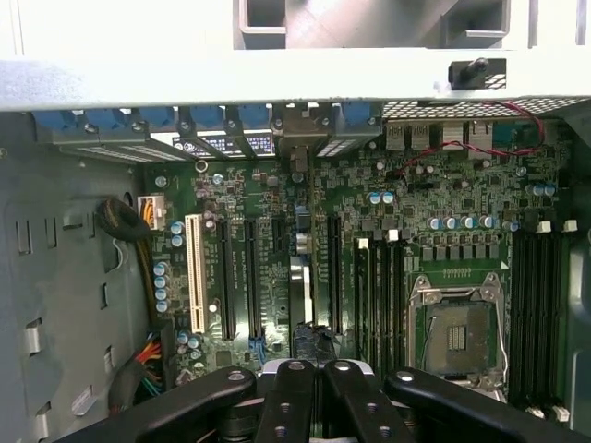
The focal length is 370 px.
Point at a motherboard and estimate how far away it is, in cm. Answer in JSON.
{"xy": [409, 246], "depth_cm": 27.9}
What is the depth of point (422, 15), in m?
0.278
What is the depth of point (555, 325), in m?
0.288
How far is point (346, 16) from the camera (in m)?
0.277
